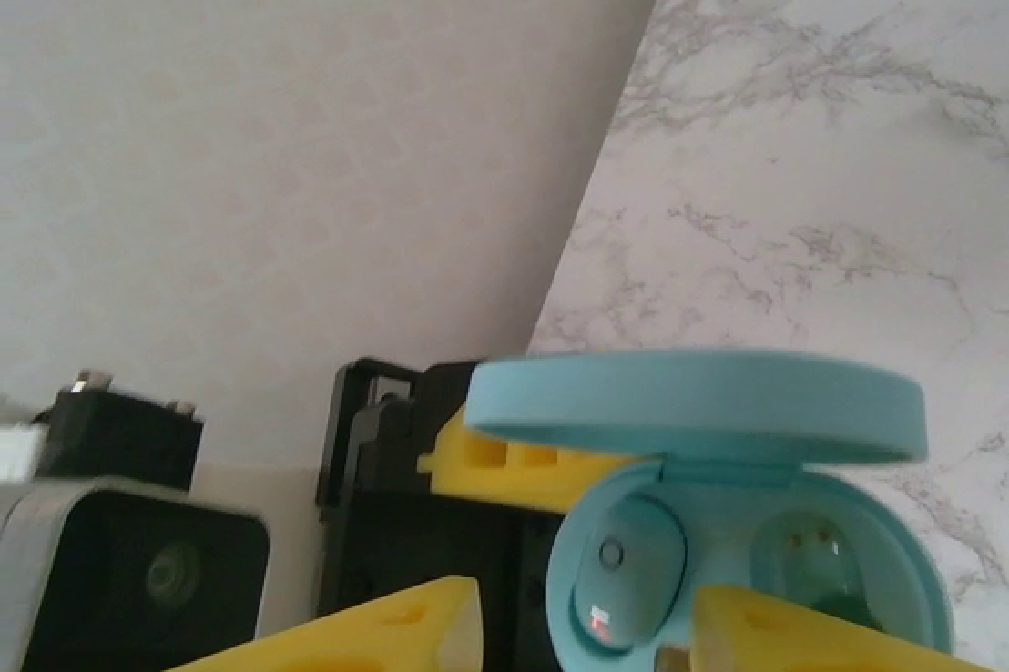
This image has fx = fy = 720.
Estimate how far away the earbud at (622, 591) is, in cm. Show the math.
True size ≈ 2.3 cm
Opposite edges: (605, 645), (653, 502)
Size in pixels = √((653 − 605)² + (645 − 502)²) = 151 px
Depth = focal length × true size / size in pixels = 720 × 2.3 / 151 = 11.0 cm
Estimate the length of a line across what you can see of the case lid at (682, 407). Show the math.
True size ≈ 5.2 cm
Opposite edges: (467, 407), (922, 407)
Size in pixels = 922 − 467 = 455 px
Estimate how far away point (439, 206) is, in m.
0.73
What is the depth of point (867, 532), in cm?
9.0
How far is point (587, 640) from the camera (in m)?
0.11
